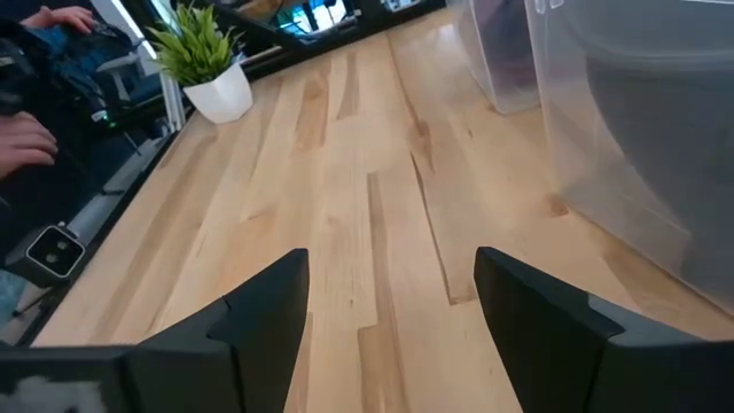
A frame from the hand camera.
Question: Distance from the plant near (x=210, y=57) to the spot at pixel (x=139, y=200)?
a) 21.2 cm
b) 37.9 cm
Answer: a

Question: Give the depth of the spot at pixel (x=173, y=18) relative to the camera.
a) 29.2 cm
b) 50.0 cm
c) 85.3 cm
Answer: b

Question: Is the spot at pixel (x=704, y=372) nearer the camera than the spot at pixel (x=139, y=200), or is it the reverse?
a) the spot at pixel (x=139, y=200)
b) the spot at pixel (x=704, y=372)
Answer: b

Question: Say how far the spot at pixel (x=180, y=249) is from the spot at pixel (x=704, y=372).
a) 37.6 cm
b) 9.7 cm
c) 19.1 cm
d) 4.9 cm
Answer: a

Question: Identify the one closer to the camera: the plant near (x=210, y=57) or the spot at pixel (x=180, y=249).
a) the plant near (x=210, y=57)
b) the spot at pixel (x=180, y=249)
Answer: b

